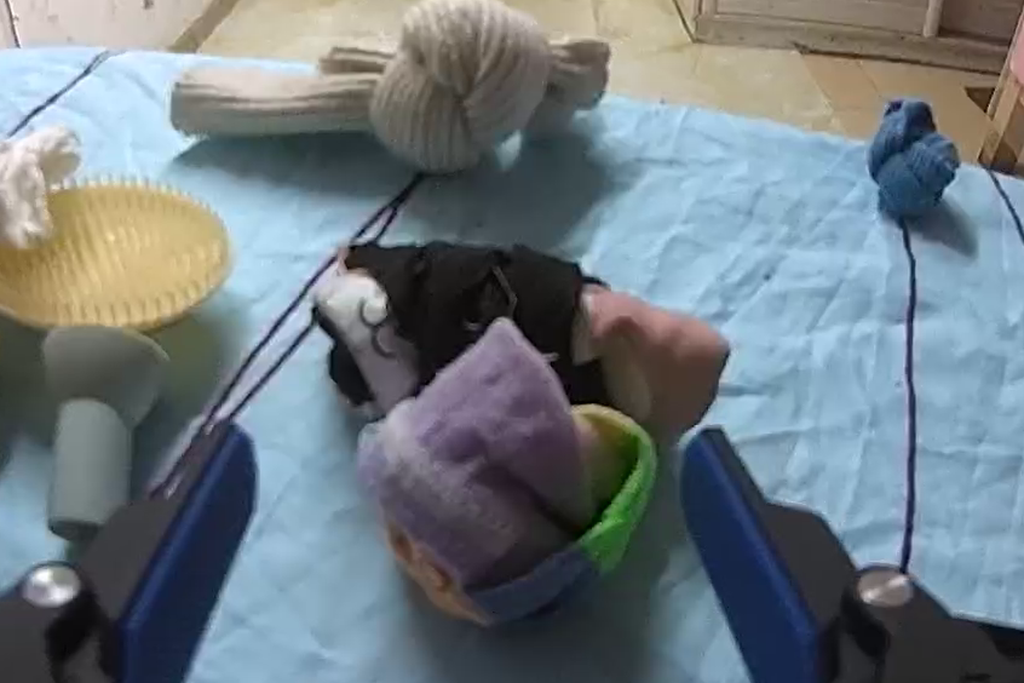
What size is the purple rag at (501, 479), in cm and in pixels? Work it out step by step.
Actual size ≈ 3.6 cm
Edges: (423, 387), (561, 549)
Size in pixels = sqrt((561 - 423)^2 + (549 - 387)^2) = 213 px
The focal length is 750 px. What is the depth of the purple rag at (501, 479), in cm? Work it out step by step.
Depth = focal length * actual size / size in pixels = 750 * 3.6 / 213 = 12.7 cm
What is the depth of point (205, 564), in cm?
8.8
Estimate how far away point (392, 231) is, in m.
0.231
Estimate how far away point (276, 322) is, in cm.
20.4
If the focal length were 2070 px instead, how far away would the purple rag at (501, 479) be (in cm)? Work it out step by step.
Depth = focal length * actual size / size in pixels = 2070 * 3.6 / 213 = 35.0 cm
